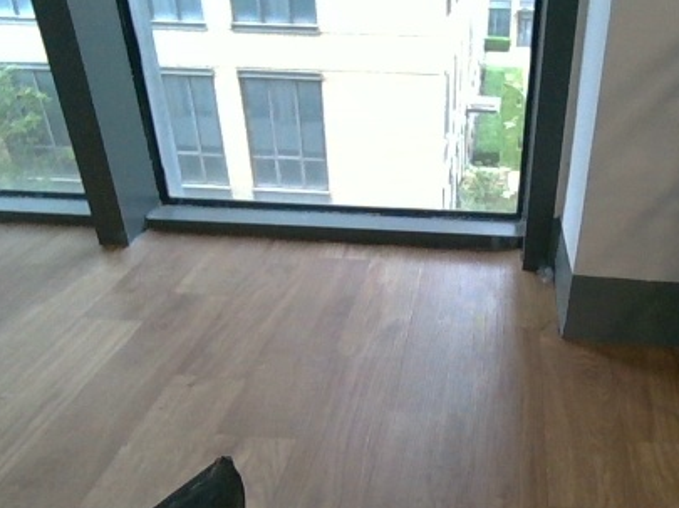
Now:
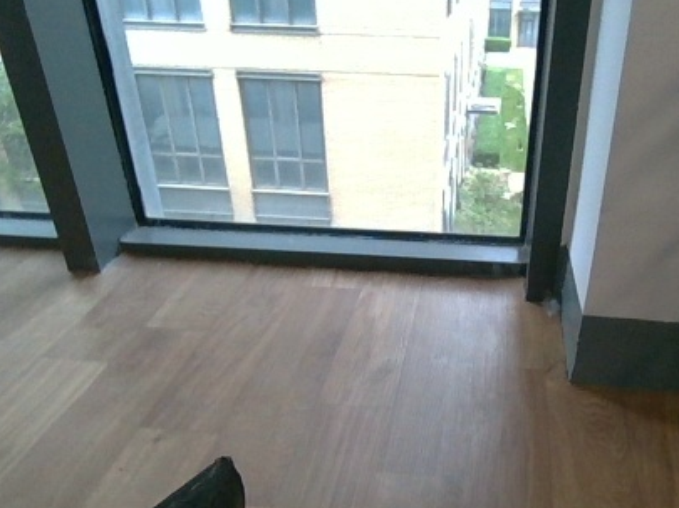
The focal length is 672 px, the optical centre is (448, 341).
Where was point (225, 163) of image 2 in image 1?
[226, 162]
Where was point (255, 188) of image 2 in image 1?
[256, 187]
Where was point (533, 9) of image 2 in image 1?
[531, 7]
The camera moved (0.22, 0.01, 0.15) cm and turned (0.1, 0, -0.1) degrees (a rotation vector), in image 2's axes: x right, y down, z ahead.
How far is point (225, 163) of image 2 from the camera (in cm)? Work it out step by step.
Match in image 1: (226, 162)
Lens distortion: small
With the camera's turn undone = (226, 162) rotated by (-0.1, 0, 0.1) degrees = (226, 163)
Shift in x = 226 − 225 = 1 px, too small to triangulate
Depth by eye ≈ 140.6 cm
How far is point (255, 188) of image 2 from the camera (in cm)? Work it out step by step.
Match in image 1: (256, 187)
Lens distortion: small
With the camera's turn undone = (256, 187) rotated by (-0.1, 0, 0.1) degrees = (256, 188)
Shift in x = 256 − 255 = 1 px, too small to triangulate
Depth by eye ≈ 142.7 cm
